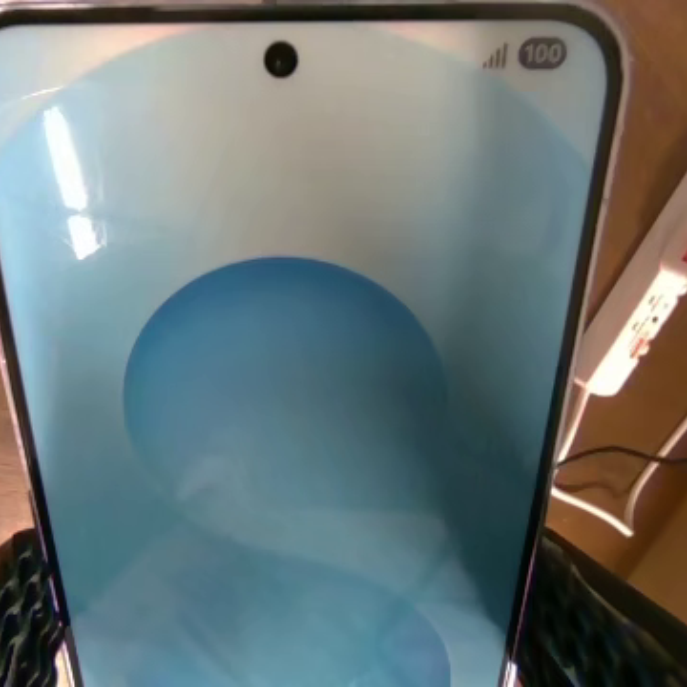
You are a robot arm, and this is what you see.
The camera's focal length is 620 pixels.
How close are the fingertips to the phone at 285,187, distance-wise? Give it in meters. 0.057
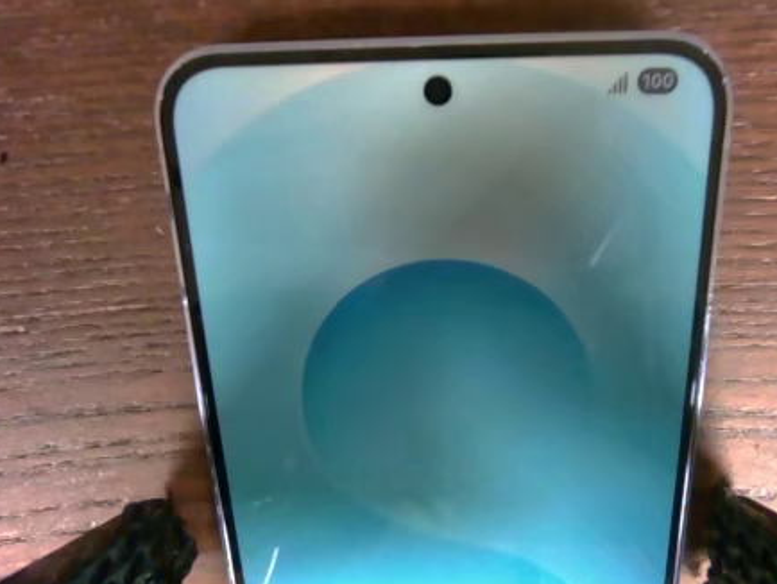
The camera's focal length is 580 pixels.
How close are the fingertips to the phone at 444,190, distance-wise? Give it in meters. 0.054
